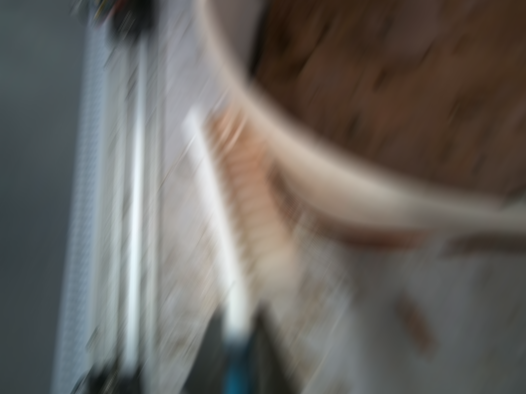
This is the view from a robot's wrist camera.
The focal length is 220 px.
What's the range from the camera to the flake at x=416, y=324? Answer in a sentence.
Seen from the camera, the flake at x=416, y=324 lies at a depth of 20.8 cm.
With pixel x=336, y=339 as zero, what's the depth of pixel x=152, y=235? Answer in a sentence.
The depth gap between pixel x=336, y=339 and the farther pixel x=152, y=235 is 4.2 cm.
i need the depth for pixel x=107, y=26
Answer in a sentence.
The distance between the lens and pixel x=107, y=26 is 31.6 cm.
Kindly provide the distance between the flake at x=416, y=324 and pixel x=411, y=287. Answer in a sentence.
The direct distance between the flake at x=416, y=324 and pixel x=411, y=287 works out to 2.8 cm.
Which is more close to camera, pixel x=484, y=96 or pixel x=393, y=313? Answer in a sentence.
Of pixel x=484, y=96 and pixel x=393, y=313, the shallower in depth is pixel x=484, y=96.
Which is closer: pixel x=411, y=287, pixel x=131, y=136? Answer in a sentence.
Depth-wise, of pixel x=411, y=287 and pixel x=131, y=136, the nearer is pixel x=411, y=287.
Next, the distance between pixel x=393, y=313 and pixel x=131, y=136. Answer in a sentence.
From pixel x=393, y=313 to pixel x=131, y=136 it is 35.7 cm.
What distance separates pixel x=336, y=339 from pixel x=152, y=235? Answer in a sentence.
From pixel x=336, y=339 to pixel x=152, y=235 it is 22.2 cm.
